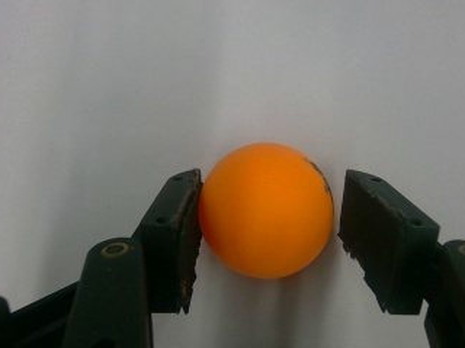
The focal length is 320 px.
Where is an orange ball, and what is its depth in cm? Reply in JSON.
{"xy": [266, 210], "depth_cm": 7.2}
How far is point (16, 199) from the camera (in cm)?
12.7
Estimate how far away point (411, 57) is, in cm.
12.4
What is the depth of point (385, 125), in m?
0.121
